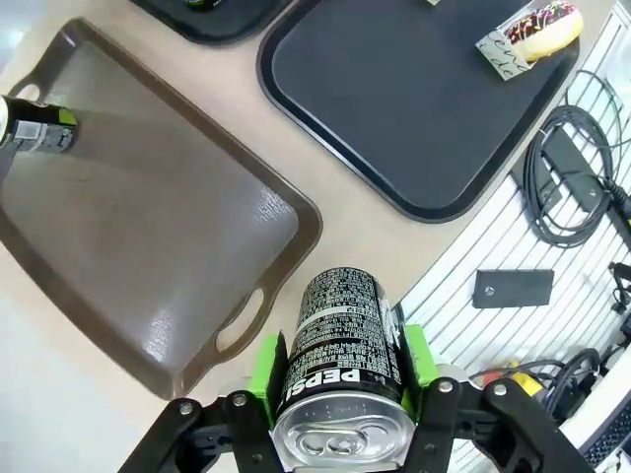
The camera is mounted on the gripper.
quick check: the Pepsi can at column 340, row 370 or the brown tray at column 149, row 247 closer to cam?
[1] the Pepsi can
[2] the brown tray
1

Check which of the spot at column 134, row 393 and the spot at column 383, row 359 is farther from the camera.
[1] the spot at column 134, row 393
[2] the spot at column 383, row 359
1

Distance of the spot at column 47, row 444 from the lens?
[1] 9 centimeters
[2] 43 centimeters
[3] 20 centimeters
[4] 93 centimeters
2

